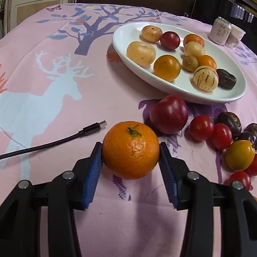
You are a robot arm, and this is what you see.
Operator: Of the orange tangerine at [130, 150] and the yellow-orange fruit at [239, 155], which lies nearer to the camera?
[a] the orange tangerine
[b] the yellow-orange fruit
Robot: [a]
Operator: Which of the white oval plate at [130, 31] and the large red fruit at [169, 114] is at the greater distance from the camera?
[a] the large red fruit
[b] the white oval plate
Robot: [b]
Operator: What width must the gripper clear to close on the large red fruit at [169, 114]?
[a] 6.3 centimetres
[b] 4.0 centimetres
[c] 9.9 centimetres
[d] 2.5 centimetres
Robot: [b]
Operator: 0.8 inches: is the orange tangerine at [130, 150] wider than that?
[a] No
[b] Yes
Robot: [b]
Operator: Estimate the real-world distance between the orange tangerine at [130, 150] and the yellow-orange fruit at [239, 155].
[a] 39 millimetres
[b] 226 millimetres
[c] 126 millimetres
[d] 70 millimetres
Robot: [c]
